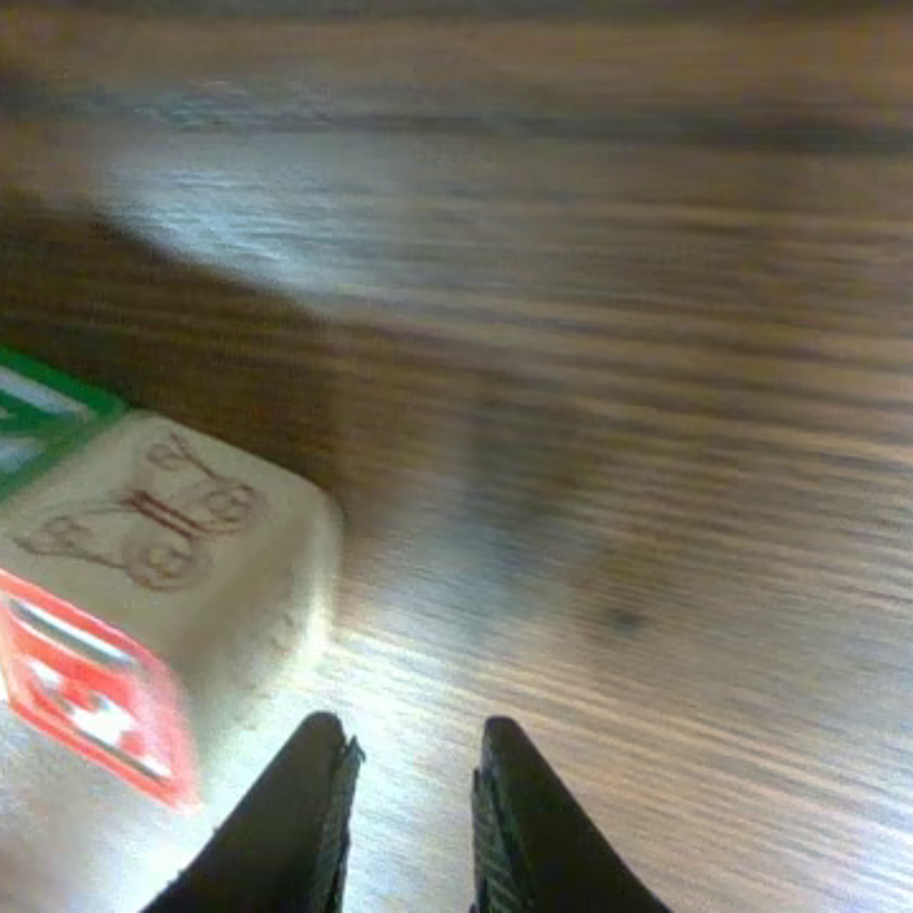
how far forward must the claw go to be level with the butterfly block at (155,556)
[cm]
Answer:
0.5 cm
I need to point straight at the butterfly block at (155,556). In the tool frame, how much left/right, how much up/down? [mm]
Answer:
Left: 27 mm, then up: 24 mm
